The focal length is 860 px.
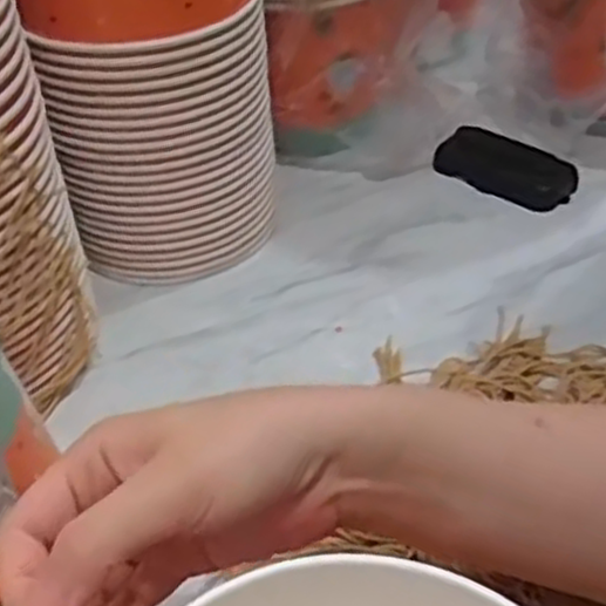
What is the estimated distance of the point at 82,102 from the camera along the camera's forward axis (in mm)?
511

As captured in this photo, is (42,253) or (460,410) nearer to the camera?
(460,410)

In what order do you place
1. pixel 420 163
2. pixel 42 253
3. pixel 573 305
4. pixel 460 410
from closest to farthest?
pixel 460 410 < pixel 42 253 < pixel 573 305 < pixel 420 163

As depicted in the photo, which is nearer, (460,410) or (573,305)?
(460,410)

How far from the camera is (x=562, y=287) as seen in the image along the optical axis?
58.3 centimetres

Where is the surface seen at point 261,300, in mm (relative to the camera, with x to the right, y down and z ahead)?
(-29, 0, 587)

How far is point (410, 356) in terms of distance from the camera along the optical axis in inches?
21.13

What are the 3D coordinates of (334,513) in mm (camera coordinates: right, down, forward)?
(11, 77, 307)

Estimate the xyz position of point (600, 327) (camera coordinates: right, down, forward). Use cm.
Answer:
(18.7, 1.7, 54.9)

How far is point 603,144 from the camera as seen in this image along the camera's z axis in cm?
70.6

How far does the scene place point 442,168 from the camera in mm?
694

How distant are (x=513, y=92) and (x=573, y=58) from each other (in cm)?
5.6

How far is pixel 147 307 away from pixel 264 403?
30.3cm

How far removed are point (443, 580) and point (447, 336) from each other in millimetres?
305

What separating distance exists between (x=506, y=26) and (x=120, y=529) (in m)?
0.575

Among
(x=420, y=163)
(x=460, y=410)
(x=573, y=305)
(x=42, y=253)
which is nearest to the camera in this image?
(x=460, y=410)

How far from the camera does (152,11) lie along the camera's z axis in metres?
0.488

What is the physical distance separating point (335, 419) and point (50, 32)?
0.317 metres

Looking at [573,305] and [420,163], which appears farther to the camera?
[420,163]

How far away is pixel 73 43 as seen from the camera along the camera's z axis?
490mm

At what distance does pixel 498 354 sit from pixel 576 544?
211 mm

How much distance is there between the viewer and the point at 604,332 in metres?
0.545

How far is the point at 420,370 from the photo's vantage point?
0.522 metres
